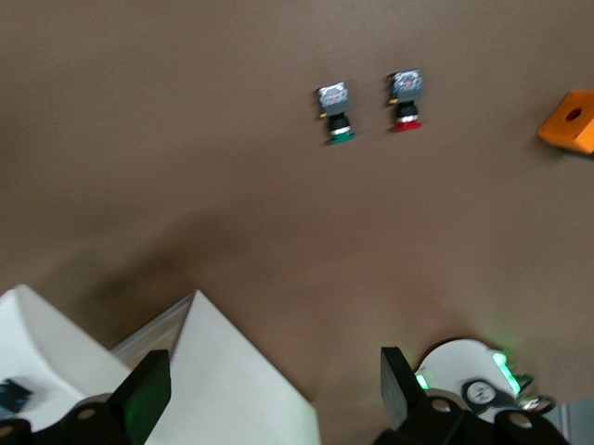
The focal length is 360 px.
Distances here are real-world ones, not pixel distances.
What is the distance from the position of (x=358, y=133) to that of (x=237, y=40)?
208mm

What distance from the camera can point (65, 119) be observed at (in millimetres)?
495

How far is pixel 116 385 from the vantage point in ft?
1.209

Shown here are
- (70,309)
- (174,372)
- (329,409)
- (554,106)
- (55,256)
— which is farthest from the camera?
(329,409)

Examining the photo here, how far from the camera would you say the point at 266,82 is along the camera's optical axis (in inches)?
19.35

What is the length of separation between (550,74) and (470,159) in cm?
15.5

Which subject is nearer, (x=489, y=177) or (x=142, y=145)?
(x=142, y=145)

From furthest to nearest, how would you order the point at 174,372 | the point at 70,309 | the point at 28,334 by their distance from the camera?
the point at 70,309
the point at 174,372
the point at 28,334

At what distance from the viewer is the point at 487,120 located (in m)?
0.528

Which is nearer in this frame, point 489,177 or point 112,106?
point 112,106

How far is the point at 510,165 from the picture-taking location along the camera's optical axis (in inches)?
21.94

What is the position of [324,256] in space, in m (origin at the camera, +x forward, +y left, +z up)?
(0.601, -0.042, -0.054)

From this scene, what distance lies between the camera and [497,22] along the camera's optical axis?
1.569 ft

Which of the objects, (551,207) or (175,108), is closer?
(175,108)

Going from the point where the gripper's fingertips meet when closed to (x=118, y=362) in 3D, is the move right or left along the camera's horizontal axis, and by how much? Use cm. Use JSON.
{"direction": "left", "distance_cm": 18.8}

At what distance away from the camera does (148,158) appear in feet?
1.713

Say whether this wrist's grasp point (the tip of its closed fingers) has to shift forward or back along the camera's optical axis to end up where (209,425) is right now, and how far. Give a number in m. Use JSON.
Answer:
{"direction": "forward", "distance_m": 0.260}

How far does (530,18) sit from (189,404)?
0.658 metres

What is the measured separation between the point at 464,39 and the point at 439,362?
53.6 cm

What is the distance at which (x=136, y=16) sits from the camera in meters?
0.453

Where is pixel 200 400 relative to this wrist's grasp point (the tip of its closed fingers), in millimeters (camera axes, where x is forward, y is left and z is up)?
(273, 111, -156)

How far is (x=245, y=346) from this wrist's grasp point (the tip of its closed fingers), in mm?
499

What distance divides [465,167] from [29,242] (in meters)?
0.695

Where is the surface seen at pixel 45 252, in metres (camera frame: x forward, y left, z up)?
(0.570, 0.407, -0.046)

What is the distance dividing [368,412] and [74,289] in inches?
24.20

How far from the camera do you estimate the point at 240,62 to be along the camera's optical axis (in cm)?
48.1

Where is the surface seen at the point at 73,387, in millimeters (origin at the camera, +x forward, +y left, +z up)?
(328, 208, -151)
